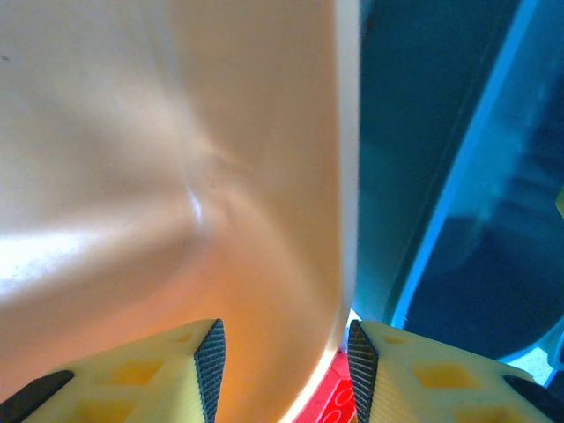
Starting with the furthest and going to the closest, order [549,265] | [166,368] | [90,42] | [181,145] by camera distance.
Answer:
[549,265], [181,145], [90,42], [166,368]

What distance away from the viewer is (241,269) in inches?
5.29

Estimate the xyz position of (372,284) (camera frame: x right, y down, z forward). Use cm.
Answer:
(3.1, 2.5, 11.7)

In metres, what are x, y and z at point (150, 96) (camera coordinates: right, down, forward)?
(-0.040, -0.034, 0.103)

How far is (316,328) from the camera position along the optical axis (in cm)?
11.1

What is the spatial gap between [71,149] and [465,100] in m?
0.109

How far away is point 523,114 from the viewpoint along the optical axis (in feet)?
0.664

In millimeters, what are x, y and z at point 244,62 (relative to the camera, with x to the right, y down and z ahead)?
(-12, -48, 109)

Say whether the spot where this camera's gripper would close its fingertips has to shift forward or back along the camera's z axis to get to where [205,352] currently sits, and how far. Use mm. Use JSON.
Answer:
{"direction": "back", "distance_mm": 21}

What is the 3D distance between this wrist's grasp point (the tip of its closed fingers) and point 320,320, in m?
0.021

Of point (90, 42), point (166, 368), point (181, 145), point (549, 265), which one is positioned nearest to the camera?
point (166, 368)

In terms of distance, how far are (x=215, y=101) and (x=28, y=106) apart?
0.051 meters

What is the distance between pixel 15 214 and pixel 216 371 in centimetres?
7.3

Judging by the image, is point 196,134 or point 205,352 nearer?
point 205,352

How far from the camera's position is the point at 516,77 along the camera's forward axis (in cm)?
18.6

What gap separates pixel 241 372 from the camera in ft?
0.382

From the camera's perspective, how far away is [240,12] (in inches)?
4.08

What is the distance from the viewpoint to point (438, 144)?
9.3cm

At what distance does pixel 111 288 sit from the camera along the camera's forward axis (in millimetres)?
120

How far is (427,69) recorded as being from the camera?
0.099 metres

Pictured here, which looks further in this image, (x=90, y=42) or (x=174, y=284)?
(x=174, y=284)

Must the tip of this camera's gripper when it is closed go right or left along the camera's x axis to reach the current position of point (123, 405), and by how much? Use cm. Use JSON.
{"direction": "left", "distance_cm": 2.7}

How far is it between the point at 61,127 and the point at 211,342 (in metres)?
0.072

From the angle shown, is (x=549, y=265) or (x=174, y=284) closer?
(x=174, y=284)

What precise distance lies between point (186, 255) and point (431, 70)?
0.334 ft

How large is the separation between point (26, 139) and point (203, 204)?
0.180 feet

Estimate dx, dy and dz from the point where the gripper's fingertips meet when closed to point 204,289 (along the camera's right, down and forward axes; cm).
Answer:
(-3.2, -0.3, 4.3)
